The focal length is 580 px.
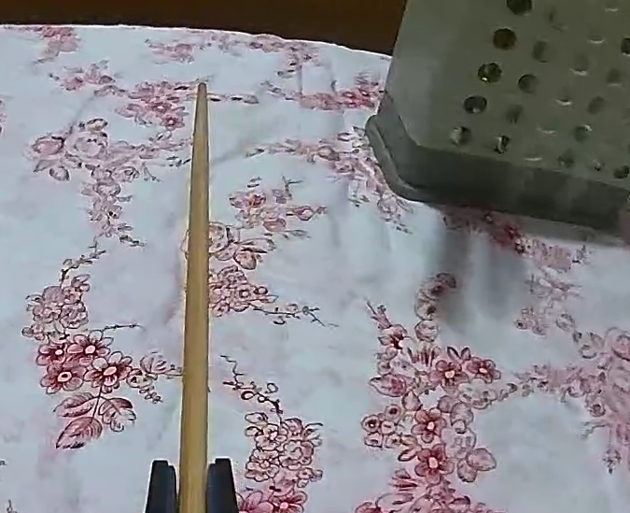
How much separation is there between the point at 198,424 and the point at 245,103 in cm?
16.5

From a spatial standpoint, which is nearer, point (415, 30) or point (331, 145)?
point (415, 30)

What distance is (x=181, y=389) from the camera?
0.139 meters

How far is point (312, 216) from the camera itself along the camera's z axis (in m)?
0.202

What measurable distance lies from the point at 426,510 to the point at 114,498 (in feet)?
0.248

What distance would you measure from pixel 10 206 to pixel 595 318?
21.6 cm

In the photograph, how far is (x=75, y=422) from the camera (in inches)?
4.92

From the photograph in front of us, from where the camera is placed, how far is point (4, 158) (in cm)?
19.0

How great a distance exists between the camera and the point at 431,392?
0.159 m

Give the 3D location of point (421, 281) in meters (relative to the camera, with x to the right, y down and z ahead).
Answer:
(0.036, 0.008, 0.192)

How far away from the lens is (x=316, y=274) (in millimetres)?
182

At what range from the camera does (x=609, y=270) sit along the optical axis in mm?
232

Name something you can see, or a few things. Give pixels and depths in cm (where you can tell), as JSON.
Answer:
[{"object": "wooden chopstick", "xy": [195, 287]}, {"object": "pale green perforated utensil holder", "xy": [556, 72], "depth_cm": 19.4}]

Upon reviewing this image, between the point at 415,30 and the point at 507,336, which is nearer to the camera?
the point at 507,336

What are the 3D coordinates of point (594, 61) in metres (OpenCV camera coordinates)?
(0.108, -0.075, 0.191)

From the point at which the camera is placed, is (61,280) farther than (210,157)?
No

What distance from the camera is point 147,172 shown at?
0.200 metres

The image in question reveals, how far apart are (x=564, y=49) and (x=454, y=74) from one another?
4.4 centimetres
